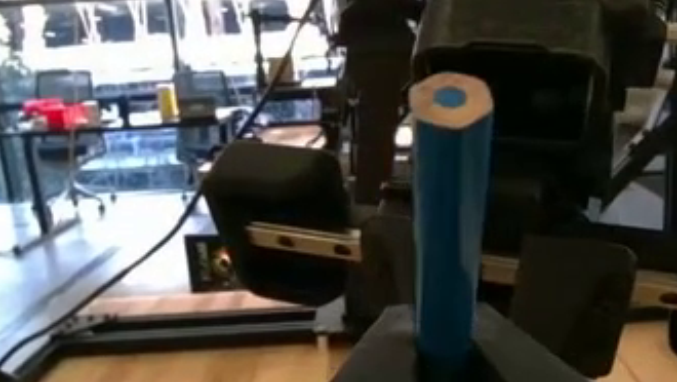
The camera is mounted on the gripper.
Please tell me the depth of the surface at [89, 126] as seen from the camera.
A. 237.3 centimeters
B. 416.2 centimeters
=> B
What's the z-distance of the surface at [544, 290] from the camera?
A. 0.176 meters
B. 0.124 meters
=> A
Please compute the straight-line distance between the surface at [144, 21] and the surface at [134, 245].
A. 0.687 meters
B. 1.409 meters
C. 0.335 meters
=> B
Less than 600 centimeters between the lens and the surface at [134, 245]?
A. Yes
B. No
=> A
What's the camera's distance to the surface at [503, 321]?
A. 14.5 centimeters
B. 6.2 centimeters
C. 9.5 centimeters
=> C
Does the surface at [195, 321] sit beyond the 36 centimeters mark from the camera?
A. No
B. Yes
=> B
